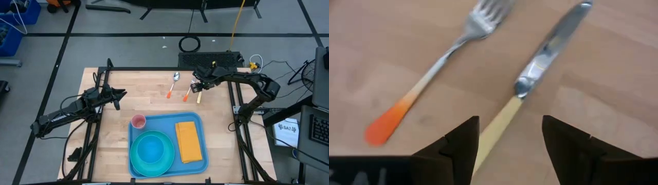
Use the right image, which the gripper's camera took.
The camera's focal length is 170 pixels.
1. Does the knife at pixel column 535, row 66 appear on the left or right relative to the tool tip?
Going by the photo, right.
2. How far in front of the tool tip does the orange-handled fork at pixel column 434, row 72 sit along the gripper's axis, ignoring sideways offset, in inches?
I'd say 2.1 in.
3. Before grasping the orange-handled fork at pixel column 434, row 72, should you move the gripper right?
no
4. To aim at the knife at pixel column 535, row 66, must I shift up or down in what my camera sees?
Up, as the camera sees it.
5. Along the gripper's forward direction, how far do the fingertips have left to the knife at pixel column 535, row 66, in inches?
Roughly 2.2 in ahead of the tips.
